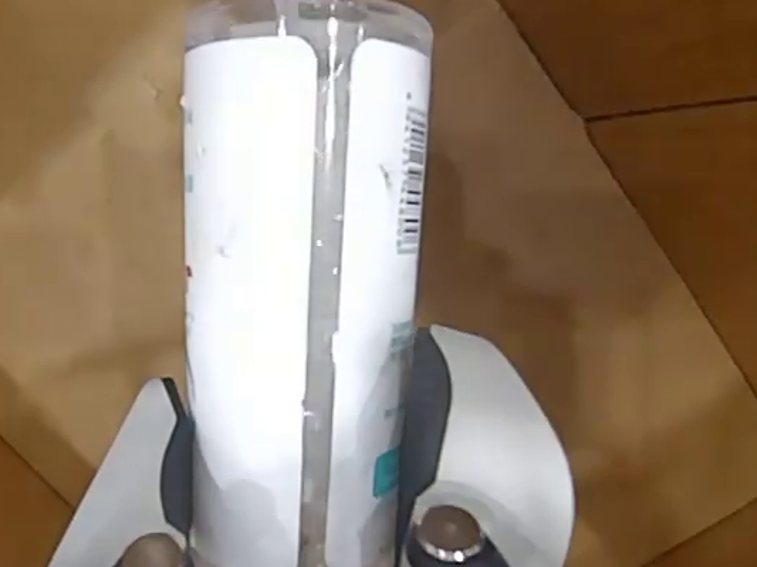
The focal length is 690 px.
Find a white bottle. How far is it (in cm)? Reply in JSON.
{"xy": [308, 95], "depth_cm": 9.2}
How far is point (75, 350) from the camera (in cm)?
23.7
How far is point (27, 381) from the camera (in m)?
0.240
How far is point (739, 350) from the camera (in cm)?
21.8
